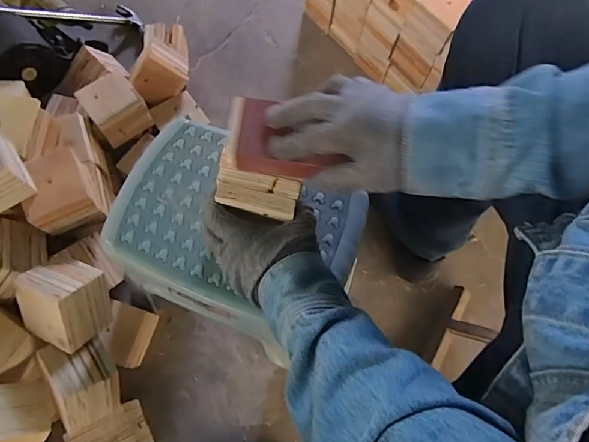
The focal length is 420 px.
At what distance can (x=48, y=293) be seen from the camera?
0.55 metres

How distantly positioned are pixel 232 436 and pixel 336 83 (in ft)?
2.04

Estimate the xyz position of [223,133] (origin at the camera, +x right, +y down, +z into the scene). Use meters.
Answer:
(-0.099, -0.121, 0.579)

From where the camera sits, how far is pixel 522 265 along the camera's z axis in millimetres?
472

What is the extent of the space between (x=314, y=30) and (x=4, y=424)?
998mm

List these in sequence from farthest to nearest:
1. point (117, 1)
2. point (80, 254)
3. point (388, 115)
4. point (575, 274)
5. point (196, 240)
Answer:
1. point (117, 1)
2. point (80, 254)
3. point (196, 240)
4. point (388, 115)
5. point (575, 274)

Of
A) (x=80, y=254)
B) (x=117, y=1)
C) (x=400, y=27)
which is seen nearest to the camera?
(x=80, y=254)

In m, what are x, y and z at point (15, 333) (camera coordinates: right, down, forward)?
(-0.417, 0.168, 0.616)

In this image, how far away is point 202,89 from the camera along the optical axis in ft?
3.22

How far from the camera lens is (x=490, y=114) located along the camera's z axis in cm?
35.1

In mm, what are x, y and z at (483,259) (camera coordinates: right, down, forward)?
(375, 77, 859)

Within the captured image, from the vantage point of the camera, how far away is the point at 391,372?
1.005 feet

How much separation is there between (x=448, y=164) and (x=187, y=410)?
0.63 m

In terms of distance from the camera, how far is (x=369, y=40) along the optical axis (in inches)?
37.16

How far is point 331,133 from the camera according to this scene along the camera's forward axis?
15.07 inches

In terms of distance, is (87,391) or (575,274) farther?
(87,391)

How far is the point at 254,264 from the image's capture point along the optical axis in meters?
0.42

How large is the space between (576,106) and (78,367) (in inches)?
25.60

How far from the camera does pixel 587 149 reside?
1.110ft

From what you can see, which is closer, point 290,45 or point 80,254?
point 80,254

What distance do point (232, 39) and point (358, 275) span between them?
660 millimetres

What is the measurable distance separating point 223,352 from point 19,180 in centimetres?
44.7

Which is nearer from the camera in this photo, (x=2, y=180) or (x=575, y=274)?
(x=575, y=274)
